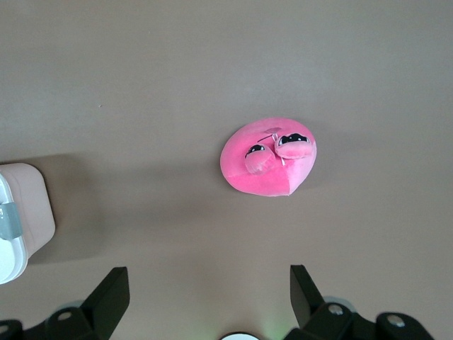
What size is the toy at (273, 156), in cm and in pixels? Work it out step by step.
Real size ≈ 17.7 cm
Edges: (221, 156), (315, 156)
Apparent size = 315 - 221 = 94 px
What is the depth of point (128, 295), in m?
0.158
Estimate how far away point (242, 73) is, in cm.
57.9
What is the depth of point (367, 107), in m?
0.587
